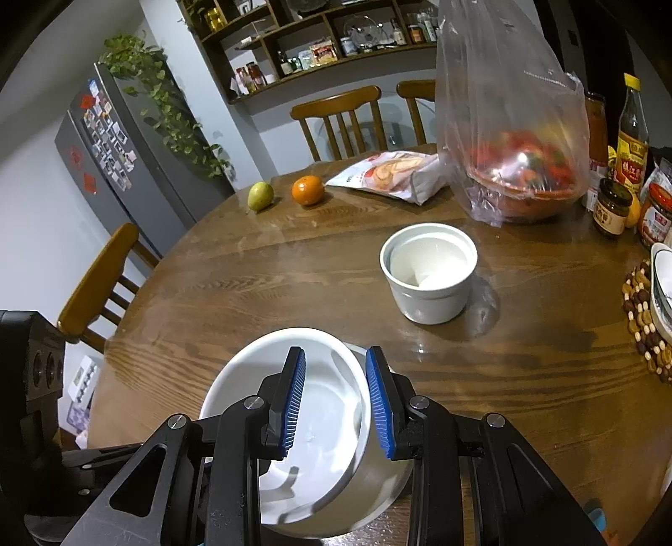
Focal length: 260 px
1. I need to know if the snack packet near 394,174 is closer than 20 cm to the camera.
No.
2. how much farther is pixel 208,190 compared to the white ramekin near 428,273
104 cm.
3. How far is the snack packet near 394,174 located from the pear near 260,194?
29 cm.
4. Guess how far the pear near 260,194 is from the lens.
50 cm.
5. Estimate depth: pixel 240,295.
35 cm.
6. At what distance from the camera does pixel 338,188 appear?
48 cm.
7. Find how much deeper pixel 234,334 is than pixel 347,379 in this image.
16 cm.
